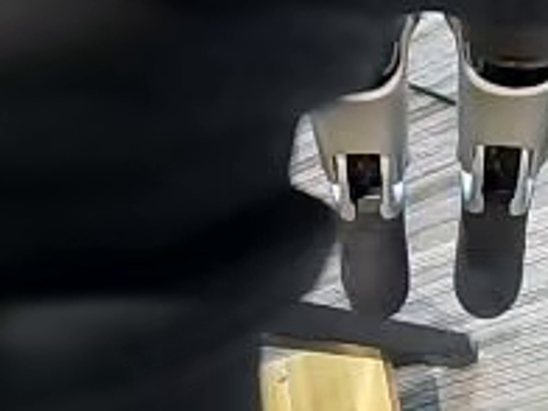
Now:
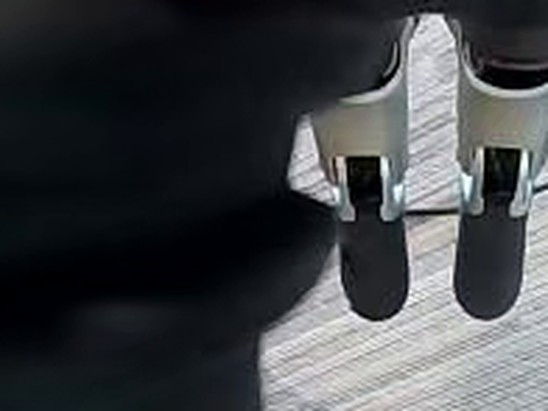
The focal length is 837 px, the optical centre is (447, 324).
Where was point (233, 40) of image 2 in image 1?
on the gripper
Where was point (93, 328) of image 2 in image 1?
on the gripper
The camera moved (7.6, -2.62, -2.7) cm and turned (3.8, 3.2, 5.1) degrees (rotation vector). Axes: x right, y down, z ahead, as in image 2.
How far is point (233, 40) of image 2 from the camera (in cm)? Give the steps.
In image 1: it moves with the camera, so can't triangulate
Estimated depth ≈ 5.0 cm
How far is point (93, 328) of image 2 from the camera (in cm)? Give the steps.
In image 1: it moves with the camera, so can't triangulate
Estimated depth ≈ 5.1 cm
